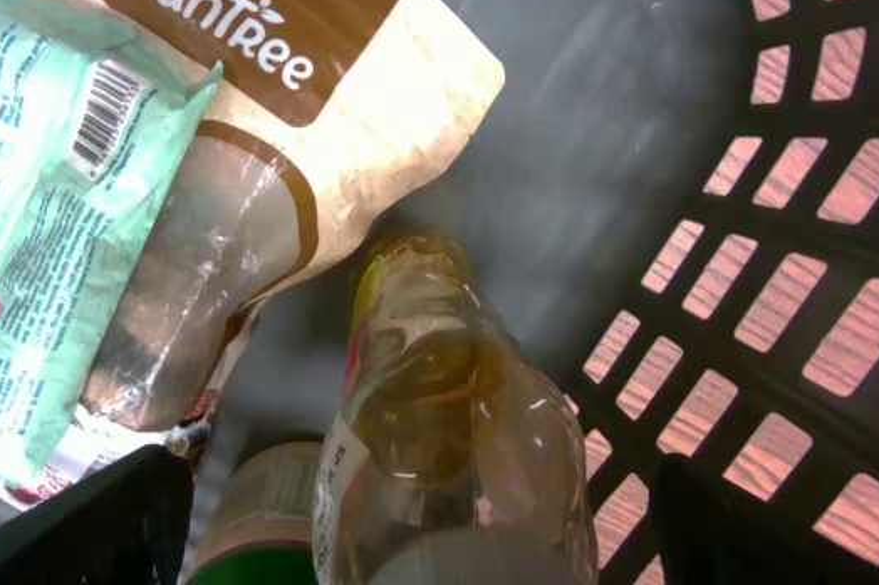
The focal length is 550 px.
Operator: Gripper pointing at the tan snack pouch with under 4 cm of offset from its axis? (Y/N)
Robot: N.
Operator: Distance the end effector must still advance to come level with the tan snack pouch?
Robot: 9.5 cm.
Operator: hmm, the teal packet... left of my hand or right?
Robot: Left.
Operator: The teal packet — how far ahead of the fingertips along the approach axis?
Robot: 7.3 cm.
